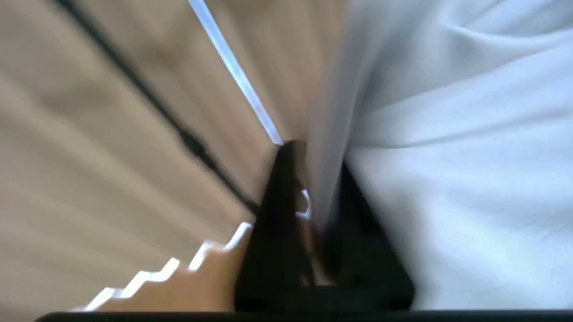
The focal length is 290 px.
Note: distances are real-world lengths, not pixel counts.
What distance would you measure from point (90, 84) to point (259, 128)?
1.199 ft

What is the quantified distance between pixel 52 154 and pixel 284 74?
1.721ft

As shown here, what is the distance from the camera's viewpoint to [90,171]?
661mm

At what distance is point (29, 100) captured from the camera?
51.6cm

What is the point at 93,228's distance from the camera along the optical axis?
0.815 meters

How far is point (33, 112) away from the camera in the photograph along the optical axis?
531 millimetres

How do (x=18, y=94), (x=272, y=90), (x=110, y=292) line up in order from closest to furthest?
(x=18, y=94) → (x=272, y=90) → (x=110, y=292)

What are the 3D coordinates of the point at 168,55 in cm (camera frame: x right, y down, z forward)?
(-21.4, -19.8, 54.3)

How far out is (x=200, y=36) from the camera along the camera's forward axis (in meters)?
0.529

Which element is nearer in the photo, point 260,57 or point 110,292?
point 260,57

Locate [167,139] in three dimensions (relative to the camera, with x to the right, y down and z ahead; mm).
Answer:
(-262, -51, 662)

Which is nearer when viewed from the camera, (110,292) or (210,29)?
(210,29)

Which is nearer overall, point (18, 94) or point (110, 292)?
point (18, 94)

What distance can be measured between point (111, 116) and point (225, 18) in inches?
11.76

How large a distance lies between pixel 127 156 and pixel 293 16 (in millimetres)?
480

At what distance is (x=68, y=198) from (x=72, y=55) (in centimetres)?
39.6

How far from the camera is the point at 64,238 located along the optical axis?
802 mm

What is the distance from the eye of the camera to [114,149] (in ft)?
2.124

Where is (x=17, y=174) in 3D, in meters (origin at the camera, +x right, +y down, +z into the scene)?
(-0.575, 0.029, 0.626)

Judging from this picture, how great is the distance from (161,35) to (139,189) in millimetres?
410

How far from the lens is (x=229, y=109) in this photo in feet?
2.172

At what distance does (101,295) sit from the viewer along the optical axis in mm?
1085

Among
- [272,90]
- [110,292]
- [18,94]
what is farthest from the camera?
[110,292]
